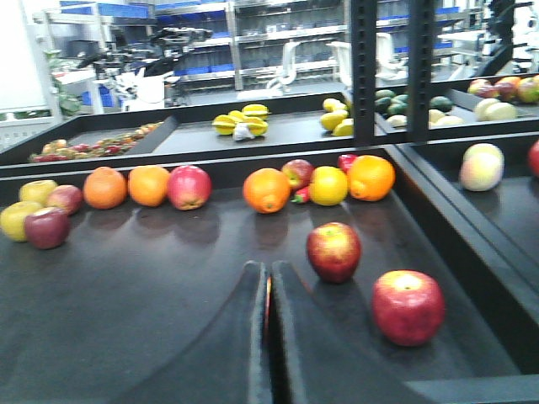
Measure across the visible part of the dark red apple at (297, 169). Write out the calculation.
Physical size ~ 6.5 cm
Edge pixels: (293, 160), (306, 185)
Size in the image = sqrt((306 - 293)**2 + (185 - 160)**2) = 28 px
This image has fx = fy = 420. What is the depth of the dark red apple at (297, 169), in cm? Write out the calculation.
Distance from the camera = focal length * physical size / size in the image = 420 * 6.5 / 28 = 97.5 cm
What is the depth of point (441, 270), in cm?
61.3
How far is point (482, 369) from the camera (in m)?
0.440
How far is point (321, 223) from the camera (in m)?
0.792
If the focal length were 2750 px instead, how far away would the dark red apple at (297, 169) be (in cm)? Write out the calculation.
Distance from the camera = focal length * physical size / size in the image = 2750 * 6.5 / 28 = 638.4 cm
